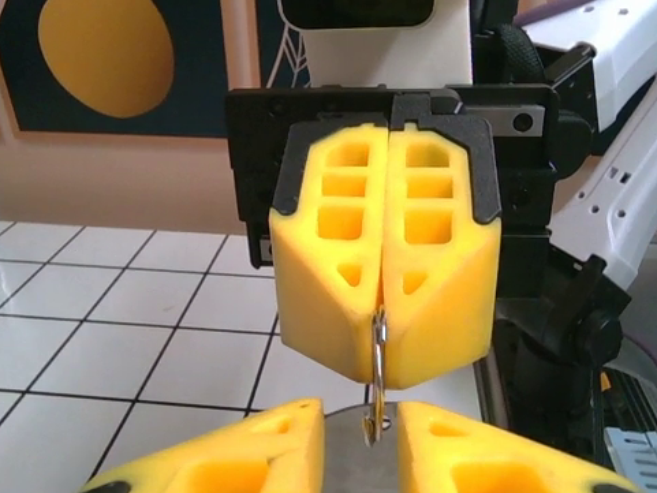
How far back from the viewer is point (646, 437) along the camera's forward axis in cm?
43.4

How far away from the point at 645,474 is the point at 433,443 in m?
0.426

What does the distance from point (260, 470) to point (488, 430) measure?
3.3cm

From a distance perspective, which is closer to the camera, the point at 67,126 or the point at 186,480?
the point at 186,480

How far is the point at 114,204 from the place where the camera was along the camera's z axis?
0.799 m

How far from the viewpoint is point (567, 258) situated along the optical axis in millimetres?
382

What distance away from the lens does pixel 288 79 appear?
2.248 feet

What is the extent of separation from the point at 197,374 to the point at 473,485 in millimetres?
461

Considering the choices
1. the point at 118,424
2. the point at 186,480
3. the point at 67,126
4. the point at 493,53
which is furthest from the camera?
the point at 67,126

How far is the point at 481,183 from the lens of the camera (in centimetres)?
12.1

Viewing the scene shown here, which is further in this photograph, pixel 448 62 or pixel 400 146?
pixel 448 62

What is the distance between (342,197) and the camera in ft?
0.399

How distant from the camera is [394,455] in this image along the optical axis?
0.425m

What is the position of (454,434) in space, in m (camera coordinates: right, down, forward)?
(0.018, 0.027, 0.077)

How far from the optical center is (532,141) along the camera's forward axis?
0.165m

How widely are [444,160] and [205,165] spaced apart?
0.659m

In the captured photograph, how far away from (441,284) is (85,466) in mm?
412

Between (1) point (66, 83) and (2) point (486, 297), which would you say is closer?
(2) point (486, 297)

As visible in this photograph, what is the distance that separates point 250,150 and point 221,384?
14.49 inches

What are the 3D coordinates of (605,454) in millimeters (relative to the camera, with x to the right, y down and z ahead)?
(217, 162, 415)

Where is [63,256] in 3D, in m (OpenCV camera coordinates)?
(-0.329, 0.011, 0.683)

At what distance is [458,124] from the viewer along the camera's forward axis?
13.8 cm

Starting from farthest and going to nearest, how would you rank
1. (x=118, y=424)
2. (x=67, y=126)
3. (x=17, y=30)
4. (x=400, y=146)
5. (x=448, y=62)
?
(x=67, y=126) > (x=17, y=30) > (x=118, y=424) > (x=448, y=62) > (x=400, y=146)
